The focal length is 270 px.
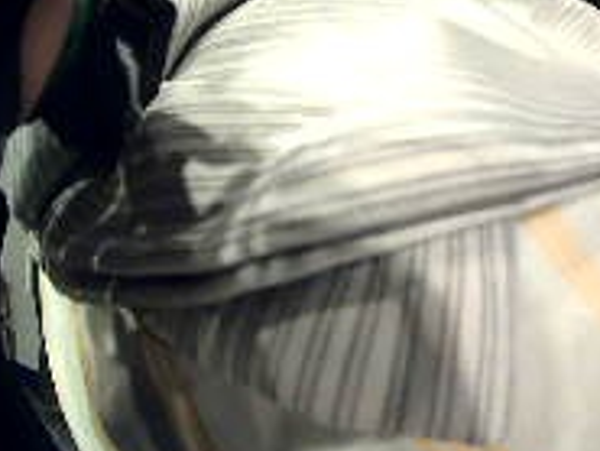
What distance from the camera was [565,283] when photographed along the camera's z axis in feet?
0.18

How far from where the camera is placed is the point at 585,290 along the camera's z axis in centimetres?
5.0

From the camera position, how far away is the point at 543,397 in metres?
0.04

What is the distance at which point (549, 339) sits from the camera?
0.05 metres

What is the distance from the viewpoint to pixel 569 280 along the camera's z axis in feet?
0.18
